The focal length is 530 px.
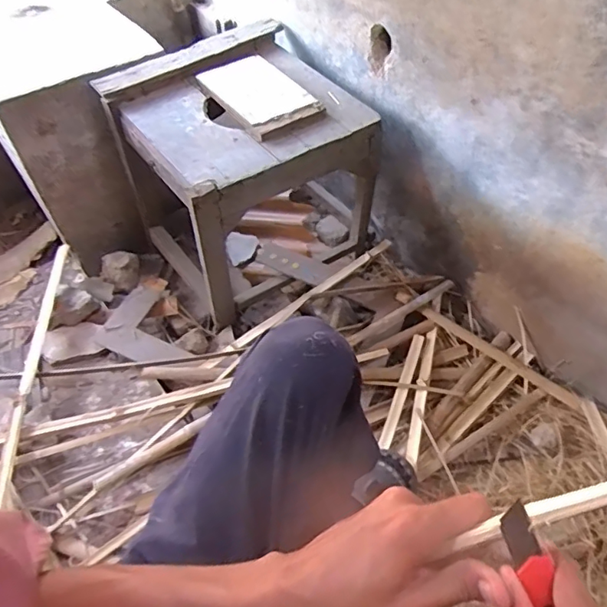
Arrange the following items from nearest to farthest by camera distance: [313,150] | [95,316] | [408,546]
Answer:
1. [408,546]
2. [313,150]
3. [95,316]

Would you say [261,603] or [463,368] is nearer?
[261,603]

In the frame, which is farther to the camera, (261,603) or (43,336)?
(43,336)

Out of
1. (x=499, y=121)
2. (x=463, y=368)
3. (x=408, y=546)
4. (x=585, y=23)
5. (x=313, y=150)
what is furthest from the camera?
(x=463, y=368)

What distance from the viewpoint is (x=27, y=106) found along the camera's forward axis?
3.425 feet

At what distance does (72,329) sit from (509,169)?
3.183 ft

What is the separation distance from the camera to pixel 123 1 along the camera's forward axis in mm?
1362

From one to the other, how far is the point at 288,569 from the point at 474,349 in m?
0.872

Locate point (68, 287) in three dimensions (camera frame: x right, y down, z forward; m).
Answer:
(-0.551, -0.043, 1.293)

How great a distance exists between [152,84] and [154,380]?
23.89 inches

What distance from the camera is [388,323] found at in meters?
1.151

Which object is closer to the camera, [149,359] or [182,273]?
[149,359]

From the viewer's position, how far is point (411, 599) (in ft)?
1.045

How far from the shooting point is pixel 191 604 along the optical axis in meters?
0.369

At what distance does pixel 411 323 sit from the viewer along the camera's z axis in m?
1.162

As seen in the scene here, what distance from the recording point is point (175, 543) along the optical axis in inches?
20.27

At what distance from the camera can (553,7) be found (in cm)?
67.4

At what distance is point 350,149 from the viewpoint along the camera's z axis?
1.006 m

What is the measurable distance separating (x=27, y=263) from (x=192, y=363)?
1.785 feet

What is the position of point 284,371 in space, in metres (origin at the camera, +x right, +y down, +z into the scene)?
(-0.017, 0.064, 0.519)

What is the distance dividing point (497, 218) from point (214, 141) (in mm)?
552

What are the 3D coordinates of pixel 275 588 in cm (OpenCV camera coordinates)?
(-1.6, 17.3, 34.4)

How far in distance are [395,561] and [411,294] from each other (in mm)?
925
